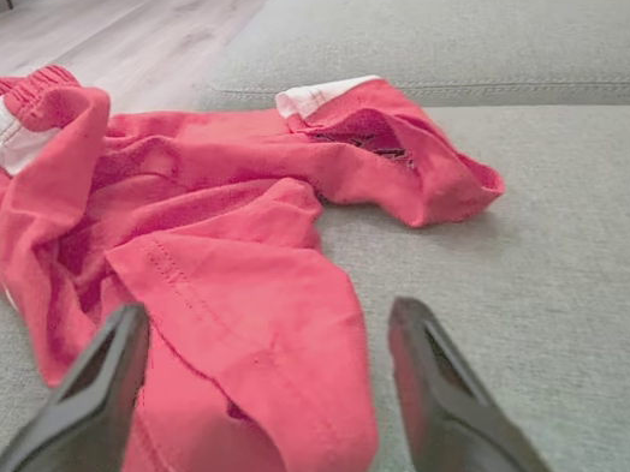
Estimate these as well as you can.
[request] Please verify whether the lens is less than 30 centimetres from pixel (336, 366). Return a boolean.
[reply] true
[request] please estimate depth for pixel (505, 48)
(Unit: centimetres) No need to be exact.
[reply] 55
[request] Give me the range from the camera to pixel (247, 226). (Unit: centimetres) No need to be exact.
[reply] 23
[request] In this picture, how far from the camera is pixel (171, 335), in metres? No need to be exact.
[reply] 0.17
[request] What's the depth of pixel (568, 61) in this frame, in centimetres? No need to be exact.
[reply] 53
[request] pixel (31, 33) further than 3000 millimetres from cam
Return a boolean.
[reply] false
